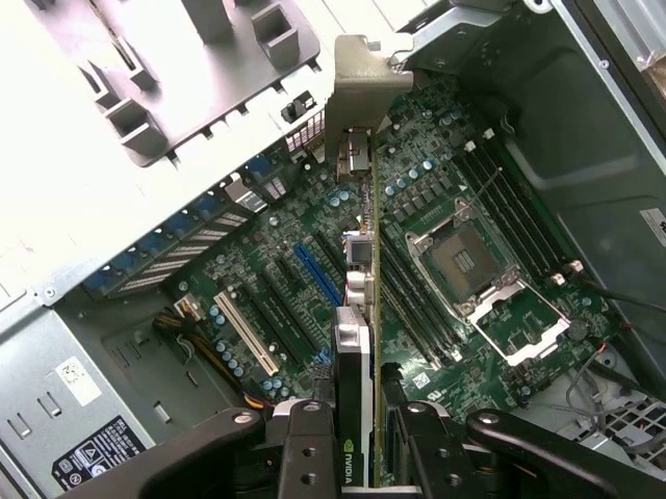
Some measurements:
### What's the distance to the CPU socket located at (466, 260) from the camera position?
14.8 inches.

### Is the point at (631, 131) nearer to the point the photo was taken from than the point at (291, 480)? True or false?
False.

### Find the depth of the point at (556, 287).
14.9 inches.

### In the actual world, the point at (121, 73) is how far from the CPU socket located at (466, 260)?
14.3 inches.

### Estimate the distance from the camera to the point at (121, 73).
14.8 inches.

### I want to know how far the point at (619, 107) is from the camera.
9.0 inches.

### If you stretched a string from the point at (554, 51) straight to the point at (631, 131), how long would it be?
2.7 inches.

